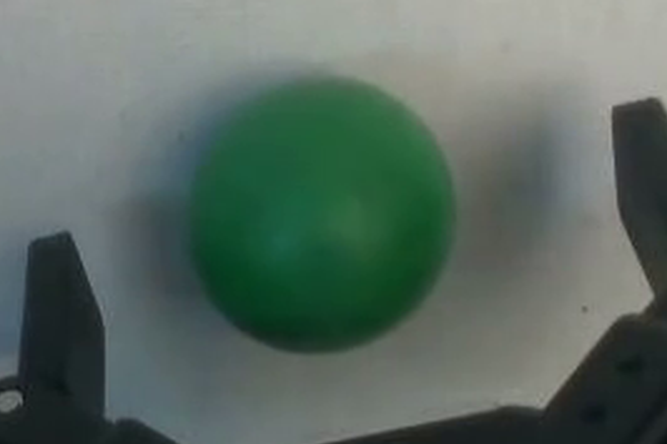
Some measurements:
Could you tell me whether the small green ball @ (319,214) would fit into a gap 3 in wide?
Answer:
yes
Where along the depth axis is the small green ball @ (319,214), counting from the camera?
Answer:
219 mm
